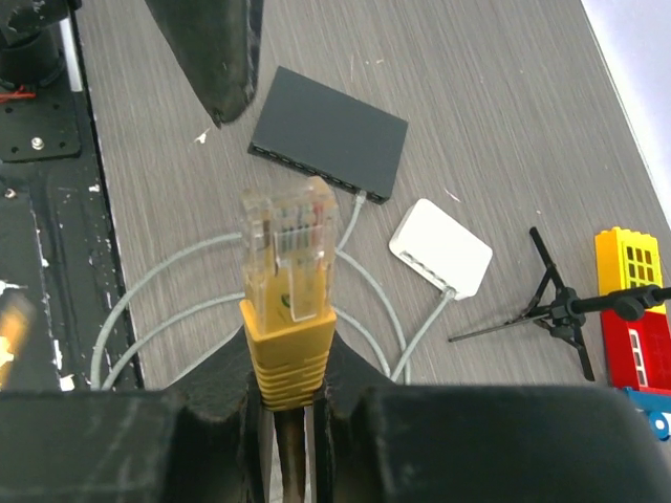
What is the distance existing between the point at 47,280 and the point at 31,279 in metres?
0.012

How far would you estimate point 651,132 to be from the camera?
68.1cm

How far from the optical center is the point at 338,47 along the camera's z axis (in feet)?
1.783

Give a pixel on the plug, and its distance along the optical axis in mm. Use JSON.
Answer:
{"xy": [287, 252], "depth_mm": 63}

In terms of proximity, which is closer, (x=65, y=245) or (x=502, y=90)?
(x=65, y=245)

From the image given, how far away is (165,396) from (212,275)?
0.410 meters

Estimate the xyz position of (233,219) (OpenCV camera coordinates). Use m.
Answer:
(-0.103, -0.032, 0.449)

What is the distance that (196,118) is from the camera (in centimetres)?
46.1

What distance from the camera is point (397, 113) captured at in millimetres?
550

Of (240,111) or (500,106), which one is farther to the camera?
(500,106)

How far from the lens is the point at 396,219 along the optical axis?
51.4cm

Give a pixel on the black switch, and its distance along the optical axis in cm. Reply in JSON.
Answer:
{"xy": [327, 131], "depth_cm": 48.2}

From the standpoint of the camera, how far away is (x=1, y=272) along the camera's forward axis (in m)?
0.364

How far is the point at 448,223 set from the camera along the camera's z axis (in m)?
0.505

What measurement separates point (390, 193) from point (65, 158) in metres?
0.323

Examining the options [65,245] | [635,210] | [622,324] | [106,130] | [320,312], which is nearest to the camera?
[320,312]

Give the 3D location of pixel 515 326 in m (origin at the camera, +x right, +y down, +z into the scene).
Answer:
(0.196, 0.082, 0.511)

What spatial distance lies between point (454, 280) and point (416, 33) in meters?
0.328

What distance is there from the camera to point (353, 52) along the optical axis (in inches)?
21.64
